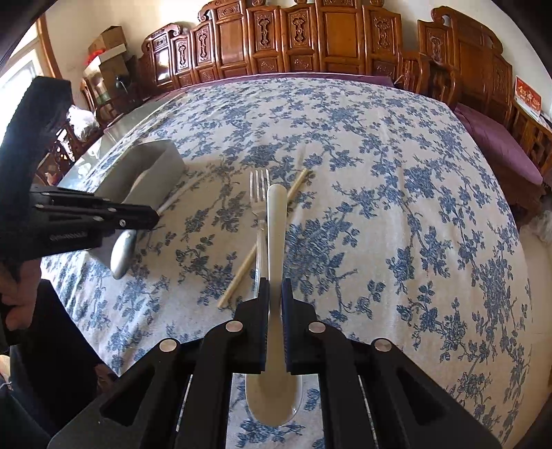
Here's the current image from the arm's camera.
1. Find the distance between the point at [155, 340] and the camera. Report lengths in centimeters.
16.5
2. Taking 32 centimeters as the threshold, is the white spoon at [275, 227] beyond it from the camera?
Nope.
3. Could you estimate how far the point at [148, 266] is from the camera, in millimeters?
218
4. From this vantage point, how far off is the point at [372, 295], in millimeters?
166
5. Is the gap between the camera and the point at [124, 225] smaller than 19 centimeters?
Yep.
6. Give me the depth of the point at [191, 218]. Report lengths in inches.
9.8
